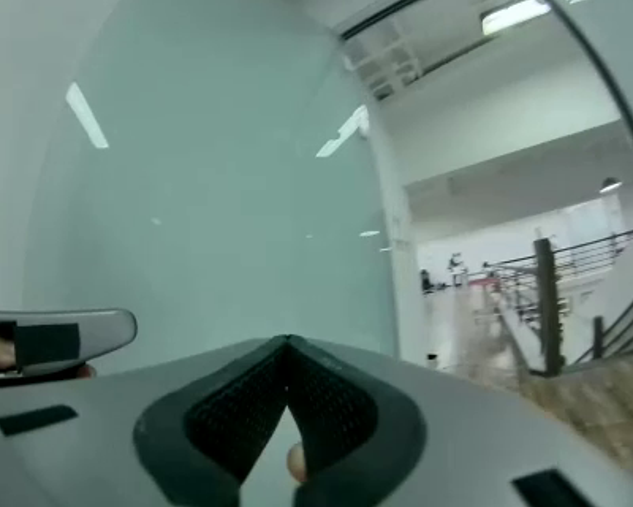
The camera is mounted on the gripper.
Determine whether the spot at pixel column 472, row 130 is positioned at a distance of less than 20 feet from the camera.
Answer: yes
Determine whether the spot at pixel column 450, row 78 is positioned at a distance of less than 3 feet from the camera.
Answer: no
Determine whether the spot at pixel column 326, row 37 is positioned at a distance of less than 1 foot from the camera.
Answer: no
Determine whether the spot at pixel column 404, row 37 is positioned at a distance of less than 3 feet from the camera.
Answer: no
